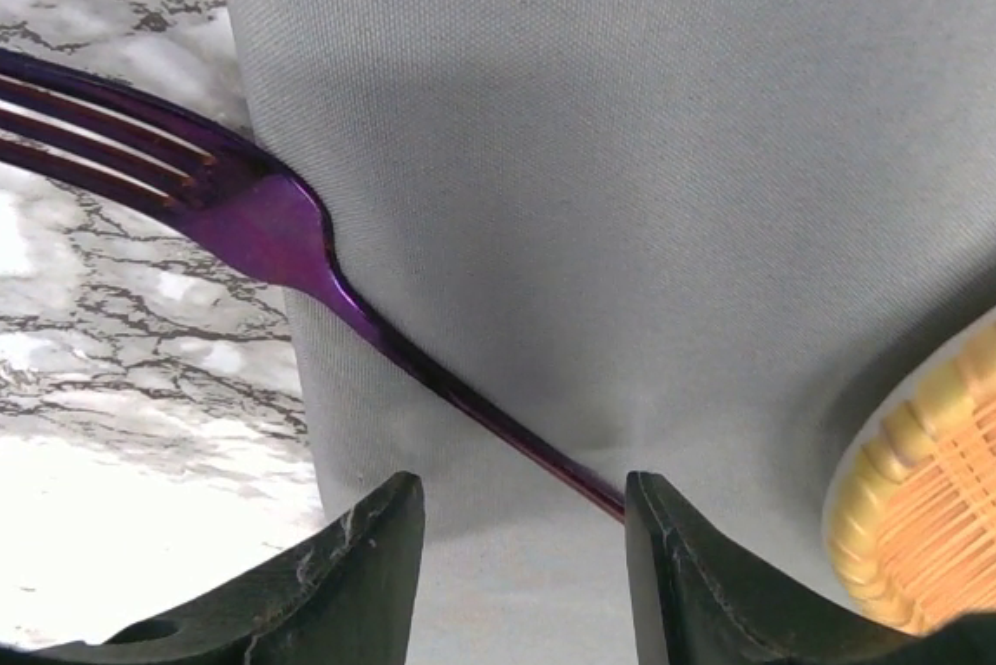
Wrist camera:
end effector tip to the fork distance	8.2 cm
